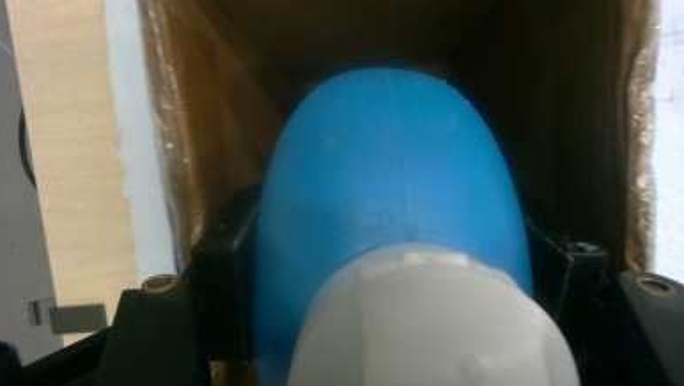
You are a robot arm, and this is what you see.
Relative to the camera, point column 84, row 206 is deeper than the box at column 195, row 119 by 187 mm.
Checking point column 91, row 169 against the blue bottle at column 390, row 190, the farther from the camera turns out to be point column 91, row 169.
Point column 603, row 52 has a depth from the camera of 81 mm.
